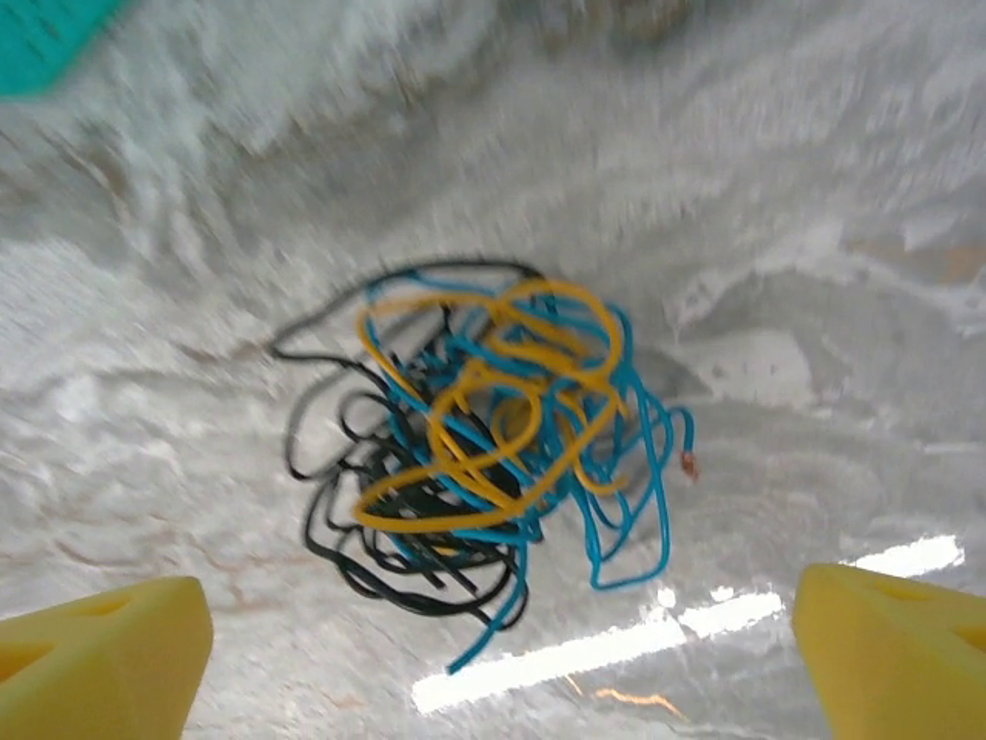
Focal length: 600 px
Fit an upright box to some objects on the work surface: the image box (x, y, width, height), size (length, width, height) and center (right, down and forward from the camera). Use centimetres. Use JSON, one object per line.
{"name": "tangled wire bundle", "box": [270, 261, 426, 411], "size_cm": [12.3, 10.6, 2.5], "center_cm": [-1.1, 2.4, 16.7]}

